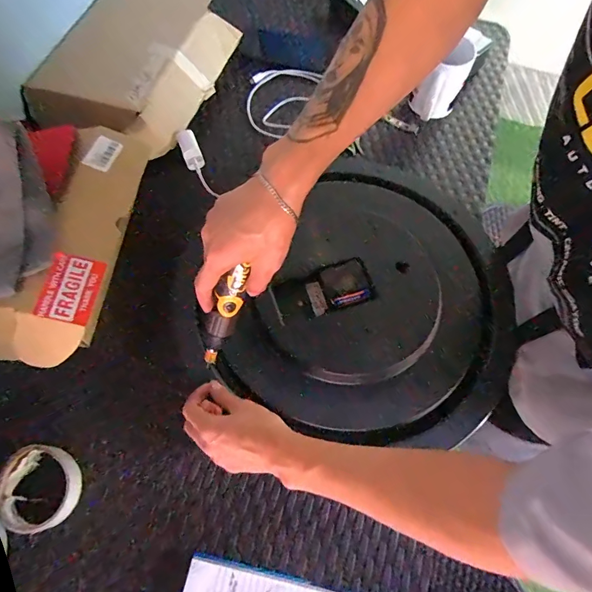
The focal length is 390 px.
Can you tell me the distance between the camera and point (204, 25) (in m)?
0.649

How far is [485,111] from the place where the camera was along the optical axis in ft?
2.291

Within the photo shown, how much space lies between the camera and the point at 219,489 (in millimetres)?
450

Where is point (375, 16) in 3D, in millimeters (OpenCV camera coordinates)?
(60, -212, 299)

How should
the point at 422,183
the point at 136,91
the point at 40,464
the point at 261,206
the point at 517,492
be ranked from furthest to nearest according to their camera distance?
the point at 422,183
the point at 136,91
the point at 40,464
the point at 261,206
the point at 517,492

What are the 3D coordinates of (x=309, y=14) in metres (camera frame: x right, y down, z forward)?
(0.027, -0.547, 0.766)

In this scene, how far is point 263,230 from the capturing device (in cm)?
33.0

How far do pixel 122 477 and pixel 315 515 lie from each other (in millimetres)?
234

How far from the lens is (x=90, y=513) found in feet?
1.405

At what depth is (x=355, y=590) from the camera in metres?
0.403

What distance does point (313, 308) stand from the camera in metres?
0.504

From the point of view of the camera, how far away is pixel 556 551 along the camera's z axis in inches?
8.46

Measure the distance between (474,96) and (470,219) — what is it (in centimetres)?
27.3

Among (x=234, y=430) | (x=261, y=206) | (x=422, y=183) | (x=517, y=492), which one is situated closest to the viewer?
(x=517, y=492)

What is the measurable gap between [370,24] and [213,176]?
1.274 feet

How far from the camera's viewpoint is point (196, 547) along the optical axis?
0.420m

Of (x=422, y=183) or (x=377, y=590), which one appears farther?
(x=422, y=183)

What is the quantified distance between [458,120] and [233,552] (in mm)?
742

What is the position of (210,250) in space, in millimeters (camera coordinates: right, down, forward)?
(-75, -40, 340)

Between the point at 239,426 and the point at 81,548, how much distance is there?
0.229m

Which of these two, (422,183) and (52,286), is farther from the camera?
(422,183)

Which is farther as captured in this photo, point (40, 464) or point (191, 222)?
point (191, 222)

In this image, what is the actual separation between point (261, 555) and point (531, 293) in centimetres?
43.3
